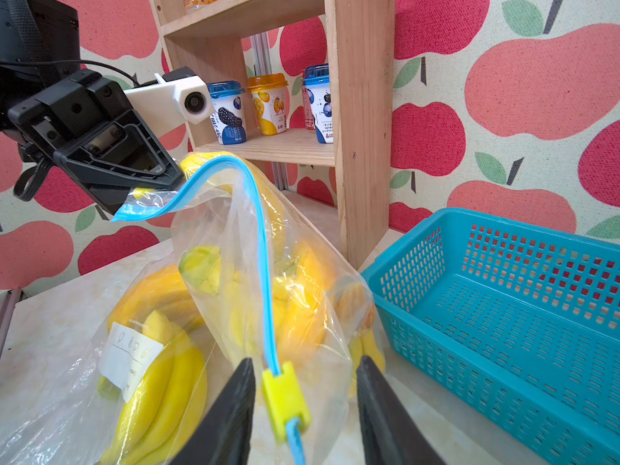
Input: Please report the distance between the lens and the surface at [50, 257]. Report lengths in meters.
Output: 0.603 m from the camera.
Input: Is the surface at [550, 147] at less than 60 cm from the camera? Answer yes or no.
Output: Yes.
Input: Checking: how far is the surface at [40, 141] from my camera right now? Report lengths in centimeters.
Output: It's 16.8 cm away.
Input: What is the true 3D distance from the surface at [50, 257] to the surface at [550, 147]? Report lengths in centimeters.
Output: Somewhere around 102.1 cm.
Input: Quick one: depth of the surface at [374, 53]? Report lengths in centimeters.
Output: Roughly 40.1 cm from the viewpoint.
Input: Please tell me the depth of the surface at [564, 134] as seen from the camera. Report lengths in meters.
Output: It's about 0.389 m away.
